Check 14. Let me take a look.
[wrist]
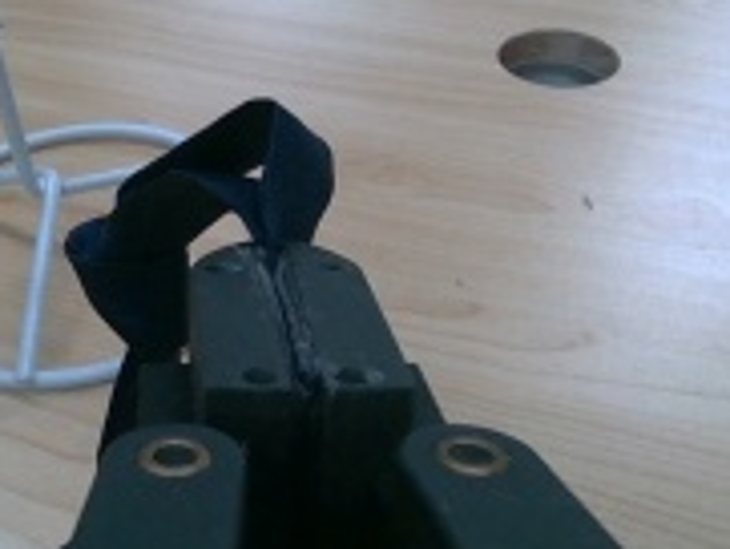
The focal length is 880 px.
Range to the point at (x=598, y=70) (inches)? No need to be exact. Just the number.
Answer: 16
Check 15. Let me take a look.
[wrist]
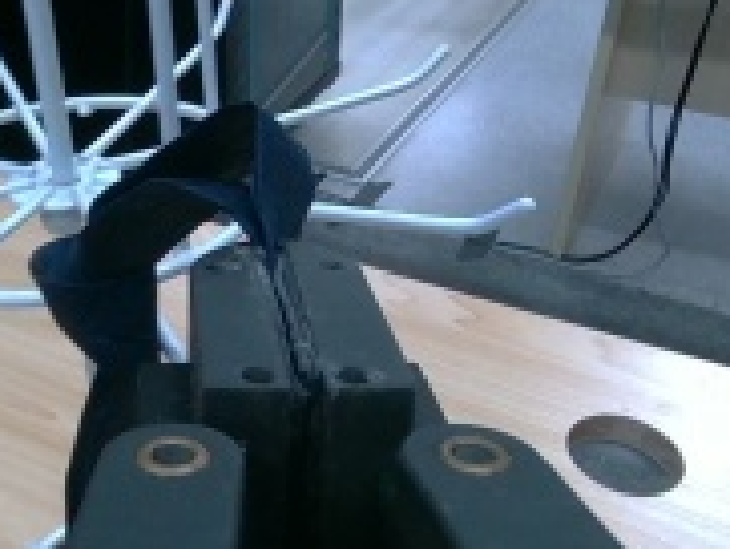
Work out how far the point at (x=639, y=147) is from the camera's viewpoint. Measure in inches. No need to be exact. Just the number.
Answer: 79
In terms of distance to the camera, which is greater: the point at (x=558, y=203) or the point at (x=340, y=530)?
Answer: point at (x=558, y=203)
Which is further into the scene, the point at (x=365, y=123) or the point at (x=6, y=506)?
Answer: point at (x=365, y=123)
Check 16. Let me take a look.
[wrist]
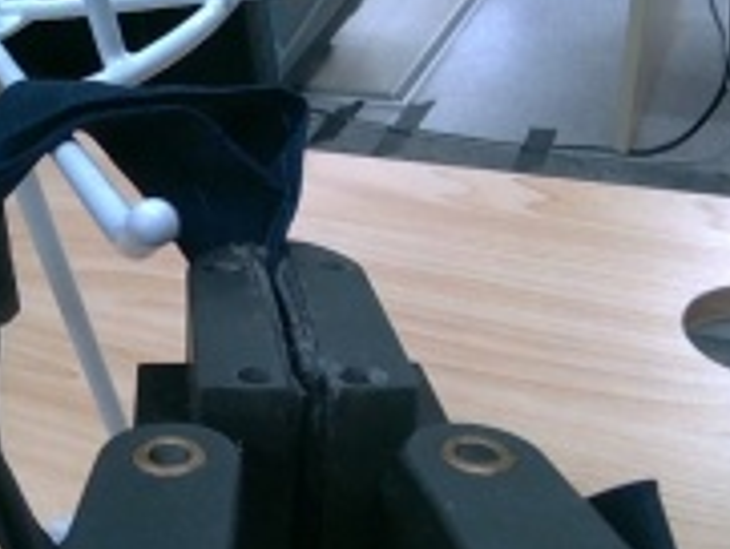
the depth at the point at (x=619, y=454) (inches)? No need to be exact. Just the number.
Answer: 12
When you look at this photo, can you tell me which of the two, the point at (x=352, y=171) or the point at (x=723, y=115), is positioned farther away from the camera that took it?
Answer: point at (x=723, y=115)
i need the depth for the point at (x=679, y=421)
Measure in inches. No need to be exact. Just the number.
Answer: 13
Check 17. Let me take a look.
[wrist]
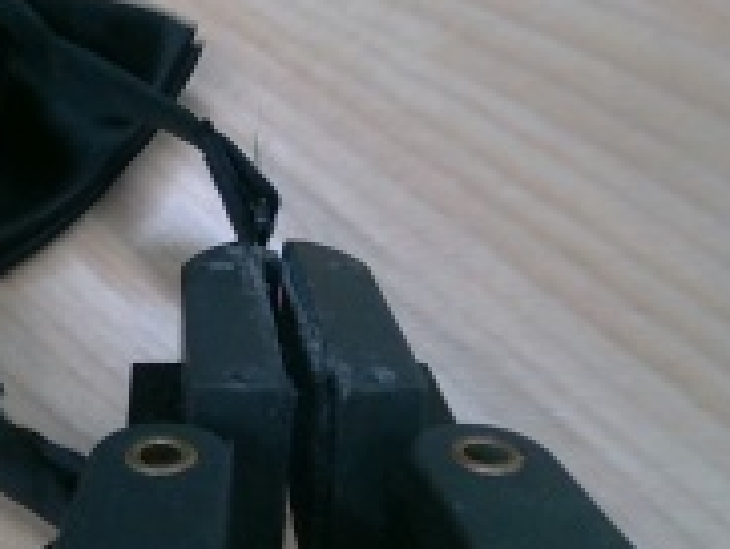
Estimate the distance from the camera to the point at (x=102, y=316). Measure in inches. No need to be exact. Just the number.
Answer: 5
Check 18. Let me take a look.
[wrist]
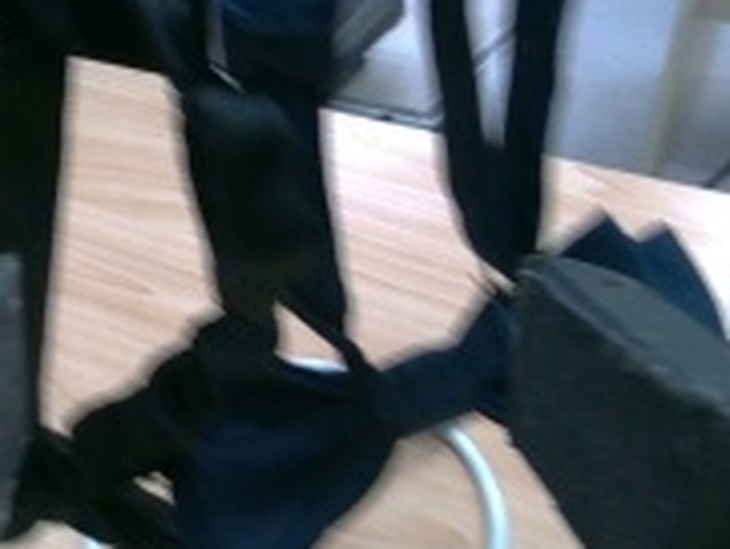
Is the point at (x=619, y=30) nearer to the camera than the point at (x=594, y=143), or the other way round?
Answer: point at (x=594, y=143)
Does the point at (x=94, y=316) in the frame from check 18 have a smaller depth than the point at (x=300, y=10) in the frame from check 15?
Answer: Yes.
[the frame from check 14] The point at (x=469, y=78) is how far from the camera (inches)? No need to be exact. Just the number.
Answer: 15
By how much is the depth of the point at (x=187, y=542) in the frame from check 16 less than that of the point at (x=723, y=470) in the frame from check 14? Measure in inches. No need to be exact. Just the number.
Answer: 7
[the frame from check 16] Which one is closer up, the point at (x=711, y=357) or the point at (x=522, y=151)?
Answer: point at (x=711, y=357)
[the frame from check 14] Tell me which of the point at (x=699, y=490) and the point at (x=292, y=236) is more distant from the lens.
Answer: point at (x=699, y=490)
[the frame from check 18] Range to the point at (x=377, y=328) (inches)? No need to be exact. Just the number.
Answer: 14
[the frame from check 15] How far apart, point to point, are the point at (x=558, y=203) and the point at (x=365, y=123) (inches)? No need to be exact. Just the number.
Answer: 24
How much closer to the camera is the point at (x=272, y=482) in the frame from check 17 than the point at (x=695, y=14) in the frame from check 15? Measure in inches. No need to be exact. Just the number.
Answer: 52
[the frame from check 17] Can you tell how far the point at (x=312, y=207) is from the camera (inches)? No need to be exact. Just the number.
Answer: 5
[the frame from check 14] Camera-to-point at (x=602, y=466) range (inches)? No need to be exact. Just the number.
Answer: 10
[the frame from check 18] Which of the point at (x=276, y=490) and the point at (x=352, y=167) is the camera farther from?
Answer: point at (x=352, y=167)
